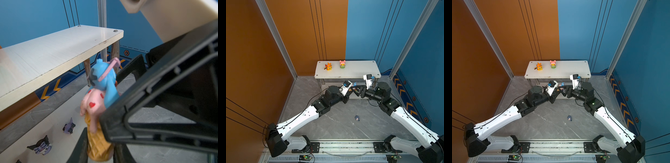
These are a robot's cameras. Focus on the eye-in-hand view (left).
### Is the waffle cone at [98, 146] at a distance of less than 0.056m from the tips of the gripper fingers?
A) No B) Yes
B) Yes

